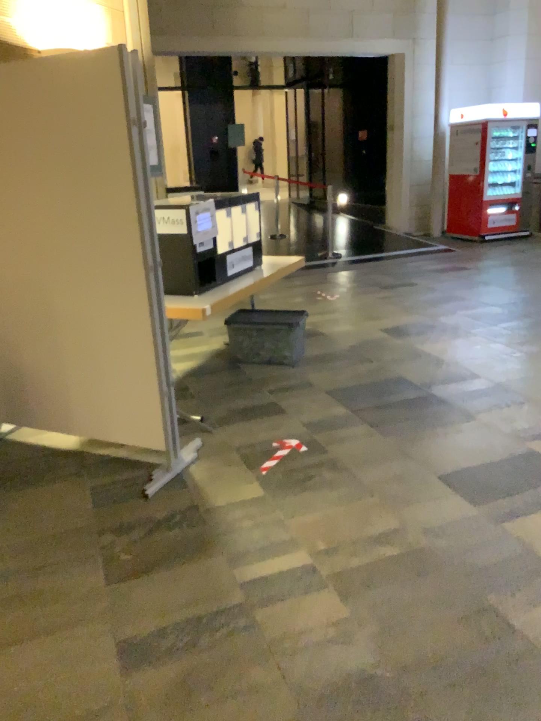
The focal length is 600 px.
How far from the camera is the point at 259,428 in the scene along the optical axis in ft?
11.4

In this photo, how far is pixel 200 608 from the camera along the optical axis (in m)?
2.10

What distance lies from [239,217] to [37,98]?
5.35ft

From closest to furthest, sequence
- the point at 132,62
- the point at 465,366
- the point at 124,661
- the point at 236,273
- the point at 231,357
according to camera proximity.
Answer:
the point at 124,661 < the point at 132,62 < the point at 236,273 < the point at 465,366 < the point at 231,357

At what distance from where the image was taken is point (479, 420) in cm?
343

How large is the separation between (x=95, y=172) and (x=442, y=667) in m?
2.31

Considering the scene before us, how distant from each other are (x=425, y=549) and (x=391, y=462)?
27.9 inches

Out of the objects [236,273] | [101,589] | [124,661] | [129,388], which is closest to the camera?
[124,661]

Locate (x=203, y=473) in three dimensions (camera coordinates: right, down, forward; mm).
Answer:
(-333, 604, 3018)

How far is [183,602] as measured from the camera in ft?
6.99

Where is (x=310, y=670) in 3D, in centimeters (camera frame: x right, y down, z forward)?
(12, 96, 181)

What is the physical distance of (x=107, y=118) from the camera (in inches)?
99.9

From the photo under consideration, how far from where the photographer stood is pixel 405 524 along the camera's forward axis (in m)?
2.50

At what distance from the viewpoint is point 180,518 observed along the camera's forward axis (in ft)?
8.65

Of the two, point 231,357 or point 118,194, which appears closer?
point 118,194

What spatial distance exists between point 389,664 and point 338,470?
3.95ft

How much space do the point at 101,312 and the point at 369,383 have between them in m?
1.91

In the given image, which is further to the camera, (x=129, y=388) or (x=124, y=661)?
(x=129, y=388)

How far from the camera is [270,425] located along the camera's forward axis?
352 centimetres

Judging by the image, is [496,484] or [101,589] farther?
[496,484]

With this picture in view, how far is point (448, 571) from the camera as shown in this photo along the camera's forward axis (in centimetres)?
220

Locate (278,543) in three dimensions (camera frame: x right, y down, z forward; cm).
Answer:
(4, 77, 243)

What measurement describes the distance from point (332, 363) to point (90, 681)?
2.95 m
